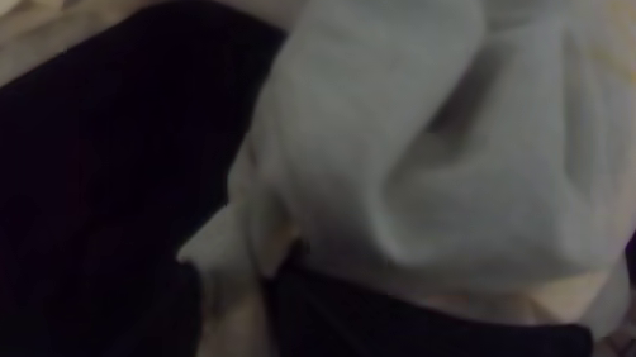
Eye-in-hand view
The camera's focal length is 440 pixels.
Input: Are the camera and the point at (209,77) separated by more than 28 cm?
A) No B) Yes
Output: A
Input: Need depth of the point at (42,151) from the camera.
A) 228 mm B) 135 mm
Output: B
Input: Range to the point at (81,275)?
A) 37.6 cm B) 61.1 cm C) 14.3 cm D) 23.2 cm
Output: C
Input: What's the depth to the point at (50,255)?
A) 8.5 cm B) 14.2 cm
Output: B
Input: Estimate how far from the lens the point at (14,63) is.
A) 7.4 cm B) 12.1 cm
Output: B
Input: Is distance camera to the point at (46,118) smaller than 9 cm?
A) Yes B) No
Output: B
